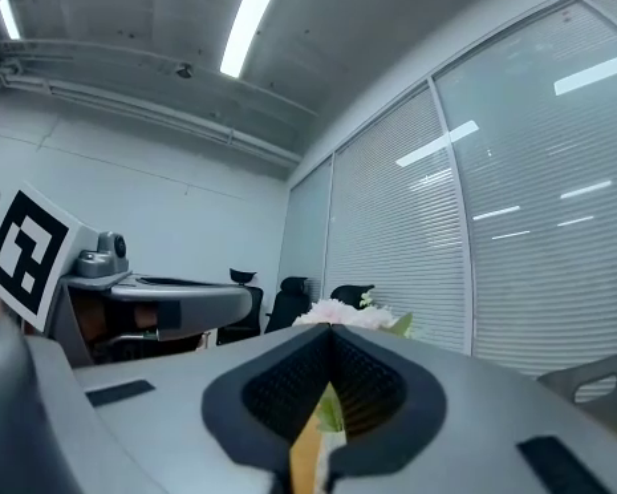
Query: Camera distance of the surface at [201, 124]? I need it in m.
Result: ~2.035 m
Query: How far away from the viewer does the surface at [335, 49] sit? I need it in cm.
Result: ~169.3 cm
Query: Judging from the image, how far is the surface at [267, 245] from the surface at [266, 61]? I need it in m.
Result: ~2.435 m
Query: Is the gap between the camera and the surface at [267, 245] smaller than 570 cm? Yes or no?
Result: Yes
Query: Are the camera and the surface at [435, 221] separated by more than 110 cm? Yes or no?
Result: No
